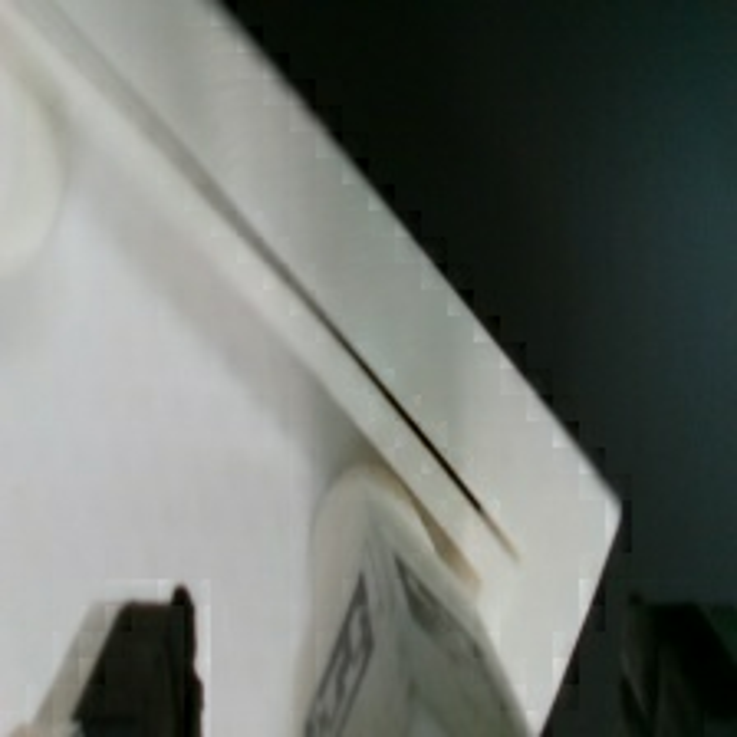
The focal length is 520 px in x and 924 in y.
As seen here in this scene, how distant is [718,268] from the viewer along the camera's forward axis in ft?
0.54

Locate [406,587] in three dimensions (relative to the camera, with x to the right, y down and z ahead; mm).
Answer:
(6, 22, 90)

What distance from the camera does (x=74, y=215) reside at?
0.14 meters

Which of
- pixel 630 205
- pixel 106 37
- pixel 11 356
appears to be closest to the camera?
pixel 106 37

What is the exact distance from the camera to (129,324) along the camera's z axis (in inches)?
5.43

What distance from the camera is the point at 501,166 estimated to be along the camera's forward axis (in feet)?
0.50

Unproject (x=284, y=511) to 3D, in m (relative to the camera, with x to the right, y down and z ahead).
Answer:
(-0.025, 0.024, 0.146)

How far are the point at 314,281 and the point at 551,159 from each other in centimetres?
7.9

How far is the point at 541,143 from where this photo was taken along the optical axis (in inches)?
6.05

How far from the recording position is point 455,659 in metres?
0.09

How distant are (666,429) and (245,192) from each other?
13.4 cm

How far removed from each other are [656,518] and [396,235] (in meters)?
0.10

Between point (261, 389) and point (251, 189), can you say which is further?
point (261, 389)

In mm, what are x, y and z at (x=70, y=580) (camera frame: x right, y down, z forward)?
(-81, 33, 139)

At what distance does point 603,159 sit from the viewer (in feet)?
0.51

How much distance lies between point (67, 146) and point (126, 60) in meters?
0.03

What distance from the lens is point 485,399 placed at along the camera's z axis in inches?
4.95

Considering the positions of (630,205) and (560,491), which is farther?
(630,205)

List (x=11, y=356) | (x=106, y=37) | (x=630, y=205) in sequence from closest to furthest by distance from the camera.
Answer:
(x=106, y=37) → (x=11, y=356) → (x=630, y=205)

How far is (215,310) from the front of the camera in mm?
141

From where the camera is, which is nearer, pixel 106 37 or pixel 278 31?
pixel 106 37

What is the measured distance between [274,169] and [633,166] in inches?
4.31

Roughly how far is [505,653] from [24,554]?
0.13 m
